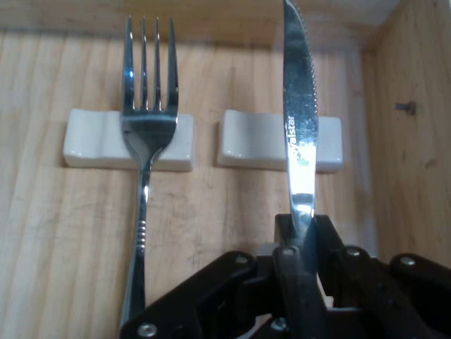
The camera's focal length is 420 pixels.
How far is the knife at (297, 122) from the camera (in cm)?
17.8
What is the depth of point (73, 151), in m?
0.243
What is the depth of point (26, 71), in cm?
27.8
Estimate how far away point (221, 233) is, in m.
0.252
